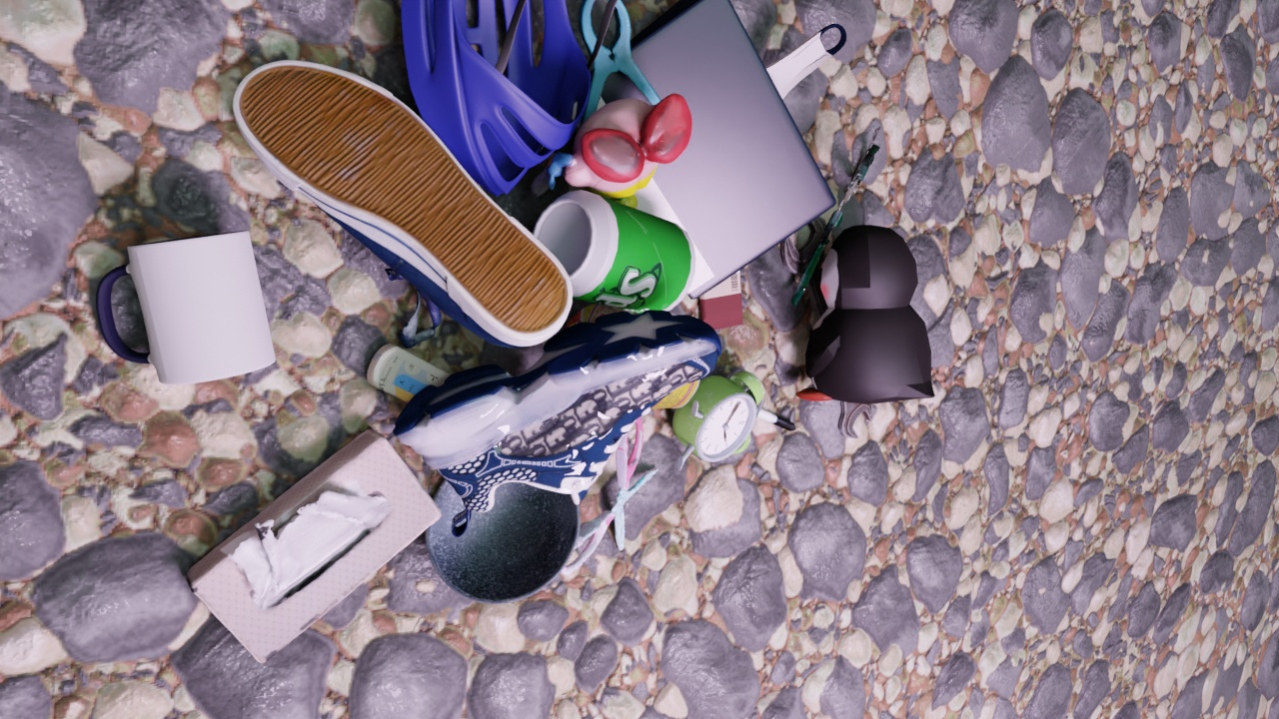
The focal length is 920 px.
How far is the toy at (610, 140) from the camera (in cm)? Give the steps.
Edges: (578, 188), (680, 94)
Physical size parallel to the image plane ≈ 11.7 cm
Size in pixels = √((680 − 578)² + (188 − 94)²) = 139 px
Depth = focal length × physical size / size in pixels = 920 × 11.7 / 139 = 77.4 cm
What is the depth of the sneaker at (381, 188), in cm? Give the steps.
Edges: (246, 74), (563, 322)
Physical size parallel to the image plane ≈ 31.9 cm
Size in pixels = √((563 − 246)² + (322 − 74)²) = 402 px
Depth = focal length × physical size / size in pixels = 920 × 31.9 / 402 = 73.0 cm
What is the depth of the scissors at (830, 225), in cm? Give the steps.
Edges: (873, 143), (791, 303)
Physical size parallel to the image plane ≈ 18.9 cm
Size in pixels = √((873 − 791)² + (303 − 143)²) = 180 px
Depth = focal length × physical size / size in pixels = 920 × 18.9 / 180 = 96.6 cm
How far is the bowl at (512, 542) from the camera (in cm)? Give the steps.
Edges: (425, 540), (576, 540)
Physical size parallel to the image plane ≈ 13.3 cm
Size in pixels = 576 − 425 = 151 px
Depth = focal length × physical size / size in pixels = 920 × 13.3 / 151 = 81.0 cm
